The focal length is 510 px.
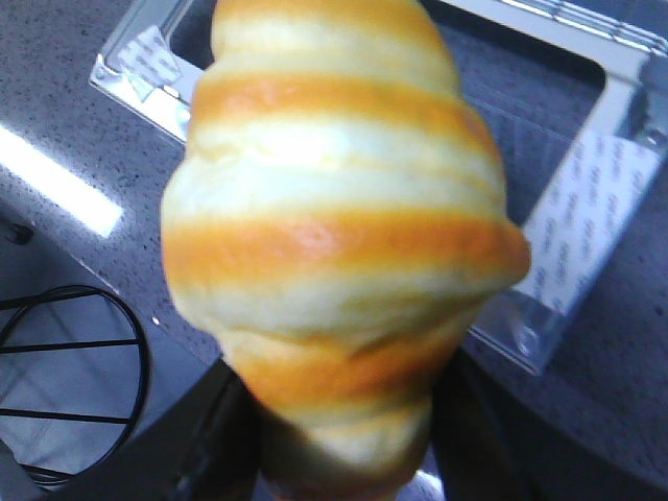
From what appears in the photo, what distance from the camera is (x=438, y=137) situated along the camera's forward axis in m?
0.079

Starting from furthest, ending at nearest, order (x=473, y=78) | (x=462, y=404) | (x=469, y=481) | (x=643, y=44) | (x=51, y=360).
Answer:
(x=51, y=360) → (x=473, y=78) → (x=643, y=44) → (x=462, y=404) → (x=469, y=481)

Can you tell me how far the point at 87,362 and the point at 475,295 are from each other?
1363 mm

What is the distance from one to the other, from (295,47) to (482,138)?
0.112 ft

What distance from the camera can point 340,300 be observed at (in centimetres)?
7.1

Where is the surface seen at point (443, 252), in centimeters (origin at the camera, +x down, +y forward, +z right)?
(0.2, 7.5, 1.6)

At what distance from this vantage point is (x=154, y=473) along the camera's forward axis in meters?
0.066

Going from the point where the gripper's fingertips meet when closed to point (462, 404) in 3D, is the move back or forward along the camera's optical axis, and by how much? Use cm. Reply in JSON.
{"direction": "back", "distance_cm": 2.9}

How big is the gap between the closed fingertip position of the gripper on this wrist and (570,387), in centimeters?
15.7

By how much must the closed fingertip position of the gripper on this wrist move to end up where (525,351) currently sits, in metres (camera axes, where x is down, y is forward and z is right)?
(0.013, 0.088, 0.074)

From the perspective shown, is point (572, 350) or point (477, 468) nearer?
point (477, 468)

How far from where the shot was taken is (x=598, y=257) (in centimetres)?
20.3

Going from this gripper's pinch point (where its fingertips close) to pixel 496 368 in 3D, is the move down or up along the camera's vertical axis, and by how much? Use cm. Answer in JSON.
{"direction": "down", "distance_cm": 2.8}

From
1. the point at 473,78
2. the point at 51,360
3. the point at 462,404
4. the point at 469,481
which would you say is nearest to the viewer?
the point at 469,481

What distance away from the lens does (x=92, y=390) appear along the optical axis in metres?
1.240

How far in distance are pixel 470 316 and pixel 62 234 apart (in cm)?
30.3

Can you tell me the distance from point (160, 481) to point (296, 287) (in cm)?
2.9

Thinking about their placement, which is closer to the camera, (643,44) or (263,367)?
(263,367)

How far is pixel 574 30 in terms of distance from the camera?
234 mm

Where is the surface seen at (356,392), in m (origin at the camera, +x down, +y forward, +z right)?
(0.024, 0.079, 0.004)

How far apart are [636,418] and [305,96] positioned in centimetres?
22.0

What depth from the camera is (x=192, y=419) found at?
77 mm

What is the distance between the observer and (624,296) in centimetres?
23.4

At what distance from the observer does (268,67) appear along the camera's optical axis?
0.078m

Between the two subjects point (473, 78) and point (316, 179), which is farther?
point (473, 78)

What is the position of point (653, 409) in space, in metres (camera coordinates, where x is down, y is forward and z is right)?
(0.072, 0.219, 0.137)

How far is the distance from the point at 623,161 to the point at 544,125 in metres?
0.060
